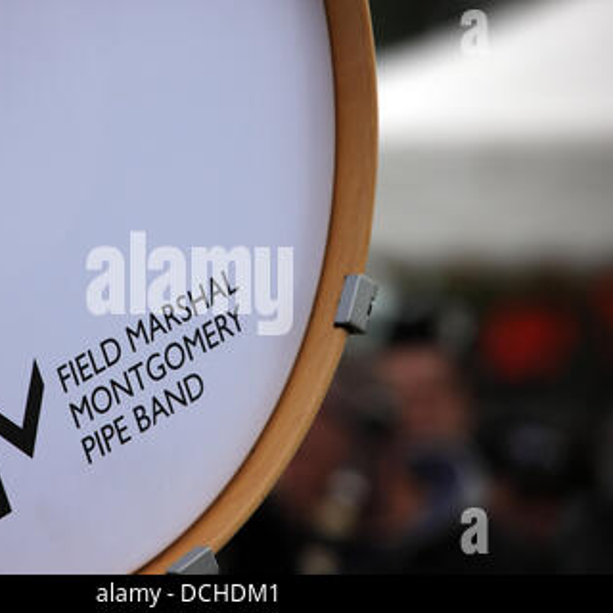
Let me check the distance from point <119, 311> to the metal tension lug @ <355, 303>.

193 millimetres.

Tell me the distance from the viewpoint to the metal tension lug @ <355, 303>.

1157 millimetres.

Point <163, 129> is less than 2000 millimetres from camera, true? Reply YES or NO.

YES.

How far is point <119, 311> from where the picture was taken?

1122 millimetres.

